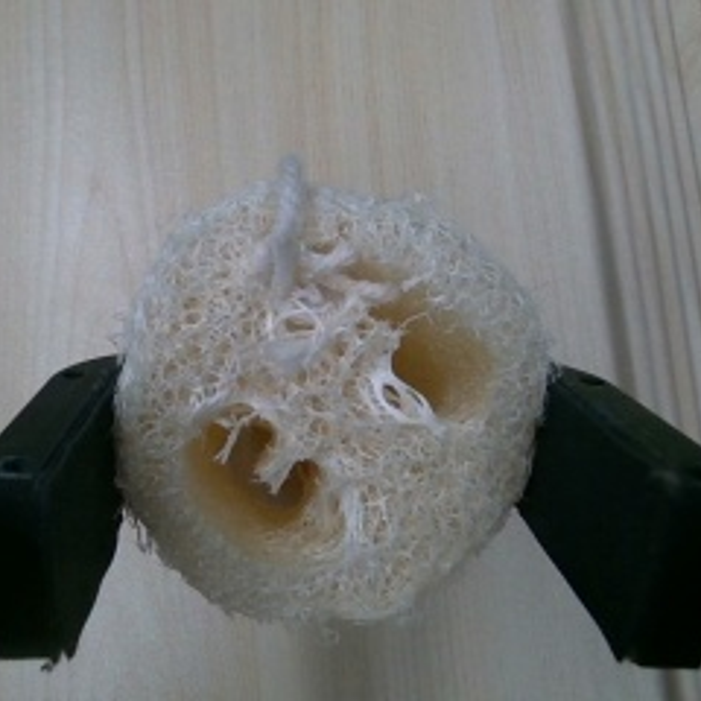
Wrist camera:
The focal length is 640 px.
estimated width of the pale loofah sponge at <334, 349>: 49 mm.
